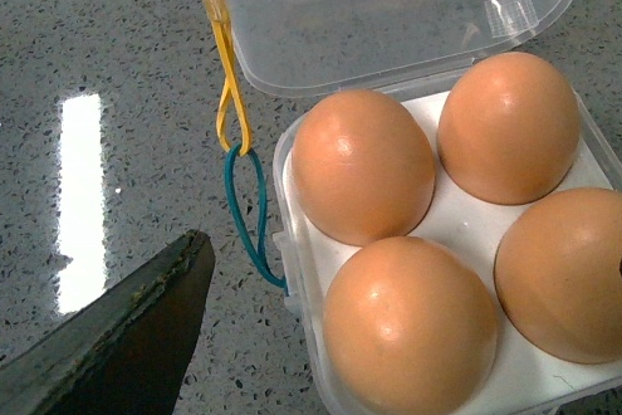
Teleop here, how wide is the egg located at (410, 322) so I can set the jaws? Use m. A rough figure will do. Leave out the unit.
0.04
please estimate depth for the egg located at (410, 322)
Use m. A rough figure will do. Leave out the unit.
0.11
